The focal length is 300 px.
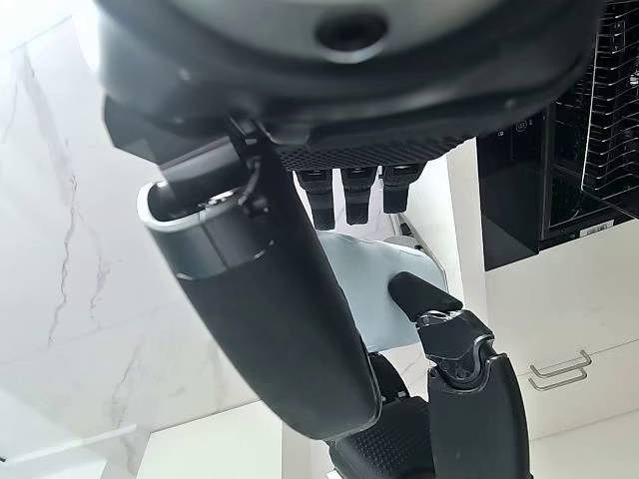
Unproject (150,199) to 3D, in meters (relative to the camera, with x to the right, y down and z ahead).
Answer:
(-0.034, -0.010, 0.061)

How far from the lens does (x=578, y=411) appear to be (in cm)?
81.2

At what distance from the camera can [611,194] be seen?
0.448m

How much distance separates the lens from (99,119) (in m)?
0.720

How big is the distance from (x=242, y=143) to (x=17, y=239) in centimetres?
114.9

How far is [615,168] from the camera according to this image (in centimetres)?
42.7

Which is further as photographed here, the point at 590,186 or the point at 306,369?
the point at 590,186

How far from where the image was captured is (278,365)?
0.244ft

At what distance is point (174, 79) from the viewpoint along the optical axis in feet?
0.148

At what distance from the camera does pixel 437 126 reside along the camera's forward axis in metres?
0.053

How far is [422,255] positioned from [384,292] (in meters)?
0.048

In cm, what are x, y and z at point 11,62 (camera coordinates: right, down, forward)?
(-68.0, -41.2, 64.8)

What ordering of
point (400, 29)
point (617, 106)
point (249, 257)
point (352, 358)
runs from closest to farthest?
1. point (400, 29)
2. point (249, 257)
3. point (352, 358)
4. point (617, 106)

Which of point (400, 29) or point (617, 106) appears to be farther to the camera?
point (617, 106)

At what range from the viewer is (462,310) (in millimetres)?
155

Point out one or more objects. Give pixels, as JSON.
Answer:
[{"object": "mug", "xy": [376, 290]}]

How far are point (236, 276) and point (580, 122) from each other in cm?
51.3

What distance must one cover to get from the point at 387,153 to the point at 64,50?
898 millimetres
